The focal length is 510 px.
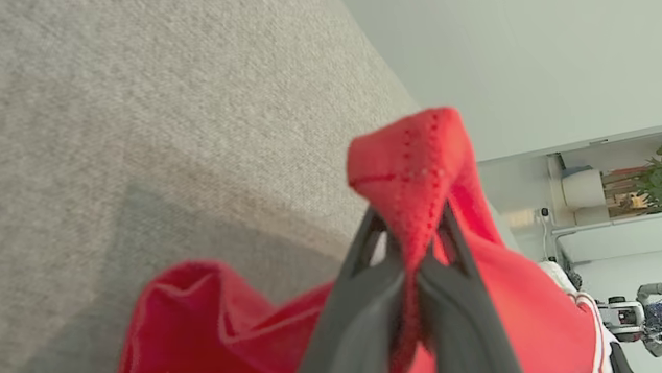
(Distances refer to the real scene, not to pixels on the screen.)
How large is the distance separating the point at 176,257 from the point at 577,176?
3.908 metres

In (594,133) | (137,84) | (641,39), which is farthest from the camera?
(594,133)

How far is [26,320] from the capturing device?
0.086 meters

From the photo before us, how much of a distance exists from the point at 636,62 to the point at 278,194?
2.166 feet

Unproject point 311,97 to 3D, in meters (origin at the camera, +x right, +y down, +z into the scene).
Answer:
(-0.007, -0.033, 0.190)

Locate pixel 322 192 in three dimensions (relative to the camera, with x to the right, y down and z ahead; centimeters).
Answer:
(-0.3, 0.2, 18.1)

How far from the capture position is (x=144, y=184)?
0.112 metres

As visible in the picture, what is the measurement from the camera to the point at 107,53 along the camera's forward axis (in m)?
0.112

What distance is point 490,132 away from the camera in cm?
82.8

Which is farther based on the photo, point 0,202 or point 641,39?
point 641,39

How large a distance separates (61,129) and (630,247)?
3.123m

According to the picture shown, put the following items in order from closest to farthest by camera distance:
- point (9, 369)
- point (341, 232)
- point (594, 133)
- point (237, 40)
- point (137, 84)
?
point (9, 369) → point (137, 84) → point (237, 40) → point (341, 232) → point (594, 133)

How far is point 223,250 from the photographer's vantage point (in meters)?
0.130

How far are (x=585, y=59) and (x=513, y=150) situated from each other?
254 millimetres

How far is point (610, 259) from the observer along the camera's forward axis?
279.8 centimetres

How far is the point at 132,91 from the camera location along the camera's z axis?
0.378 feet

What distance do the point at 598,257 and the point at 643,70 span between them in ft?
8.256

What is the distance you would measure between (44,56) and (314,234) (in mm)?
95

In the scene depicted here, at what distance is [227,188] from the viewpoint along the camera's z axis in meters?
0.136

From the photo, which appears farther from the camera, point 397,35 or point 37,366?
point 397,35

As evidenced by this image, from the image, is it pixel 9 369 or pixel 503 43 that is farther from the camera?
pixel 503 43

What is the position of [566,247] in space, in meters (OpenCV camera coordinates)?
(1.341, 0.348, 2.791)

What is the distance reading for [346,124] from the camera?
0.214m
